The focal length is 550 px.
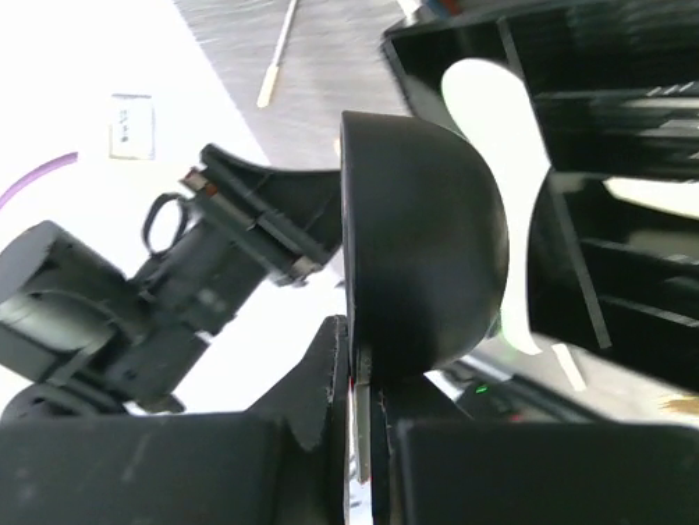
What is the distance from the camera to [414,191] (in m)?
0.090

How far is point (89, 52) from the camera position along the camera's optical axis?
1.871ft

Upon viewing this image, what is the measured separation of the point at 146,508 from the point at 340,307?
83.7 centimetres

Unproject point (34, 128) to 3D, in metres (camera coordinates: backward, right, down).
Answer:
(-0.566, -0.322, -0.137)

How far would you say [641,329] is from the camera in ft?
1.040

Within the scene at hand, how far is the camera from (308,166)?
0.616 metres

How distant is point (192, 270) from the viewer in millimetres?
320

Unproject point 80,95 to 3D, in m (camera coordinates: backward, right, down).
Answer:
(-0.578, -0.282, -0.175)

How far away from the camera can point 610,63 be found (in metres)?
0.231

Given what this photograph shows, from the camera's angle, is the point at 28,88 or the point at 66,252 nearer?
the point at 66,252

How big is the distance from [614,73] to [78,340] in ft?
0.947

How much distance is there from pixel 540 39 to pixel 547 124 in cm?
3.7

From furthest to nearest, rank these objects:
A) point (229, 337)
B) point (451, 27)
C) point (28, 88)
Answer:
point (229, 337), point (28, 88), point (451, 27)

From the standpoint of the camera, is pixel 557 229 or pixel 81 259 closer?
pixel 81 259

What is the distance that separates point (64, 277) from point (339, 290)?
0.595 m

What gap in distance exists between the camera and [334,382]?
3.75 inches

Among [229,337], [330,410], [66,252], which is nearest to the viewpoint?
[330,410]

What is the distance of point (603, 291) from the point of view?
0.978ft

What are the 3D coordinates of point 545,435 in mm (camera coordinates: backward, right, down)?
(-33, 12, 11)

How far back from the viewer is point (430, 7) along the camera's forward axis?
0.875 feet

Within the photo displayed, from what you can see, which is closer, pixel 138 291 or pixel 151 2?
pixel 138 291

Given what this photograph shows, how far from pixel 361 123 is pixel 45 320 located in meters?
0.238

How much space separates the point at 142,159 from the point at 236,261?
8.0cm
